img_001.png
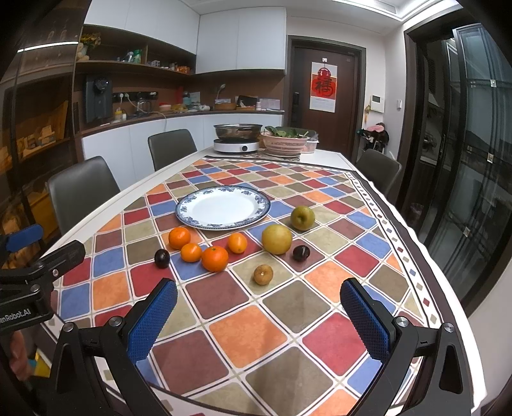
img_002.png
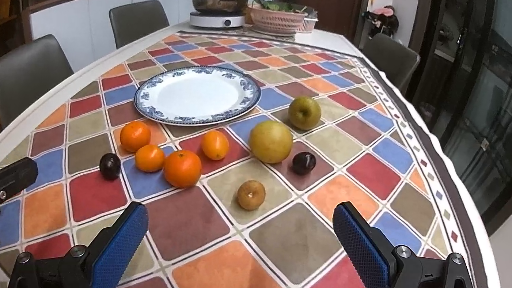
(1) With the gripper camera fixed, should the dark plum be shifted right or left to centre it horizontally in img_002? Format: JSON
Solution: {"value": "right"}
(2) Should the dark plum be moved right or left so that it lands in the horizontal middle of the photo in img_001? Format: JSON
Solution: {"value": "right"}
